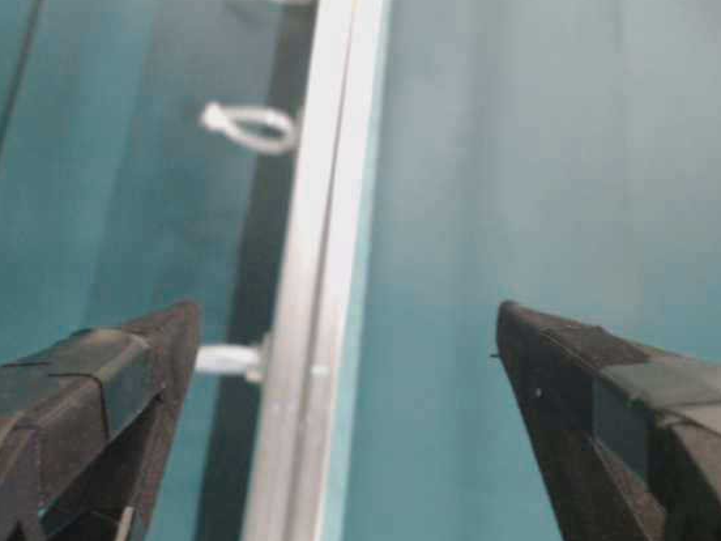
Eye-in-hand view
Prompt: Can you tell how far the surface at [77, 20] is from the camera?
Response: I'd estimate 444 millimetres.

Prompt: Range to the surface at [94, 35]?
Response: The camera is 442 millimetres from the surface at [94, 35].

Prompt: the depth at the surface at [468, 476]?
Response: Close to 381 millimetres.

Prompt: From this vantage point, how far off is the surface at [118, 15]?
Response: I'd say 449 millimetres.

